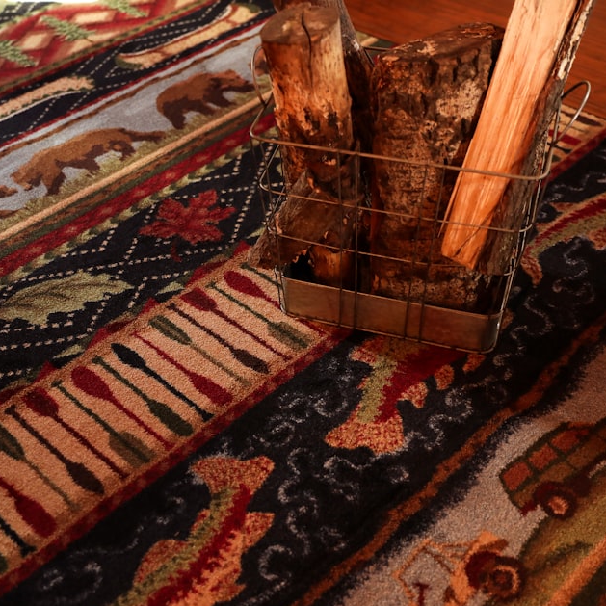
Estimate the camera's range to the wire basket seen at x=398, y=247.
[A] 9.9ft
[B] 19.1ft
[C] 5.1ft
C
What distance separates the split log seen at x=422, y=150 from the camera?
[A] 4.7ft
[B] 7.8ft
A
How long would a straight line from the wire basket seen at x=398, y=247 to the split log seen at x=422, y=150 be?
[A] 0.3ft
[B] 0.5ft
B
